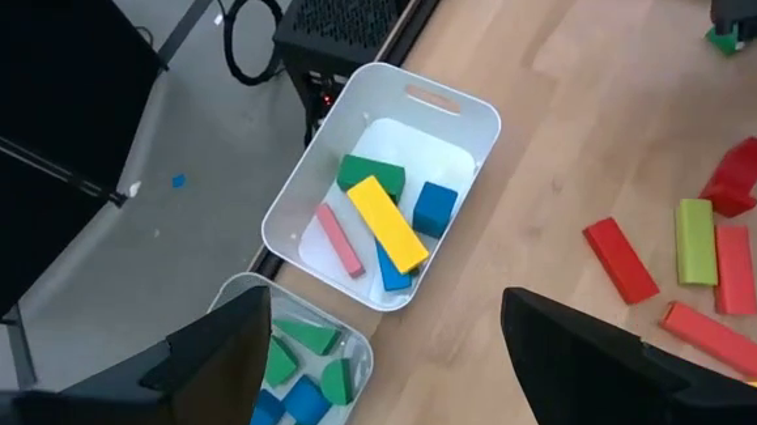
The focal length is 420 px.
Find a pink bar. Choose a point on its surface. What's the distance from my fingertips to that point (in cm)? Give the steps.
Where the fingertips would meet: at (388, 313), depth ≈ 11.0 cm
Pink bar: at (340, 241), depth ≈ 39.3 cm
Forward = object depth − fingertip depth = 39.3 − 11.0 = 28.3 cm
Right of the fingertips ≈ -1.8 cm
Down from the fingertips ≈ -1.8 cm
Distance = √(forward² + right² + down²) = √(28.3² + (-1.8)² + (-1.8)²) = 28.4 cm
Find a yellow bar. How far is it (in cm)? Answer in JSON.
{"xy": [387, 224], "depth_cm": 36.6}
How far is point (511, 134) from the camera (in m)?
0.425
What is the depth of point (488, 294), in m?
0.389
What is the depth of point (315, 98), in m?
0.953
